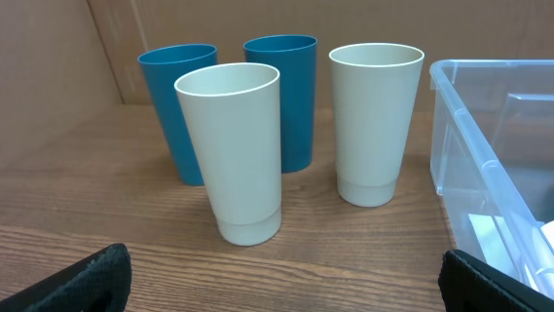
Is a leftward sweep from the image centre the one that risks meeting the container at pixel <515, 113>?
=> no
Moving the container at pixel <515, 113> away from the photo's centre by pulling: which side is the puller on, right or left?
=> right
